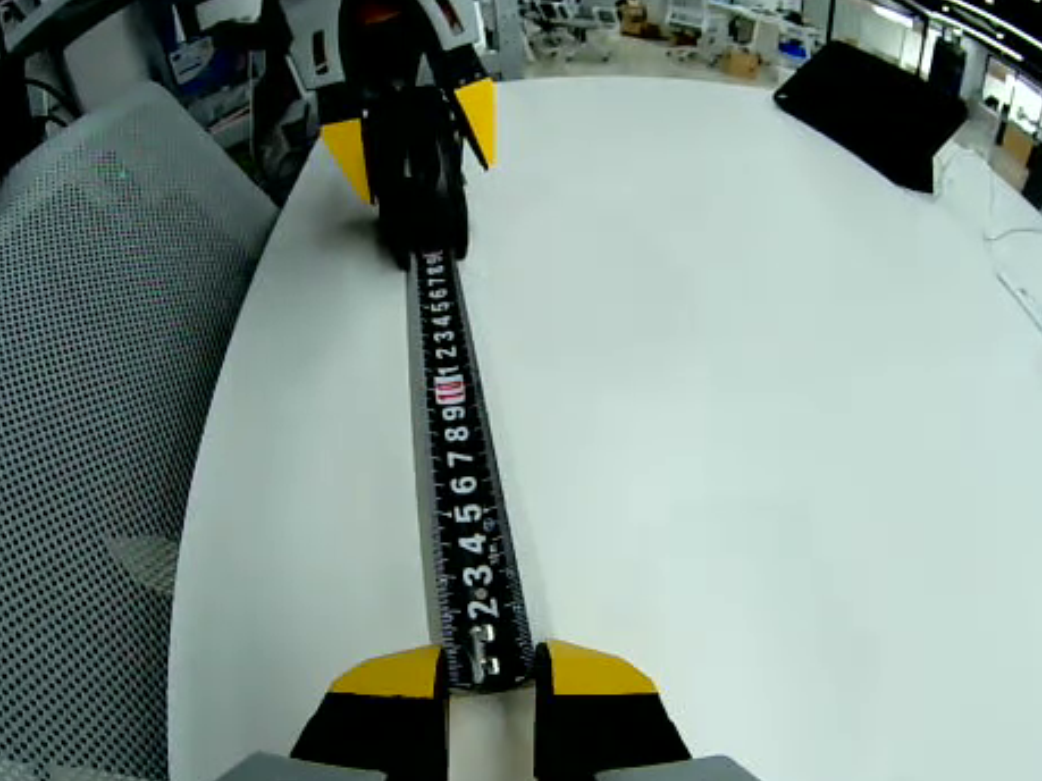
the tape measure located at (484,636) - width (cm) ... 2.4
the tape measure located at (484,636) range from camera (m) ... 0.116
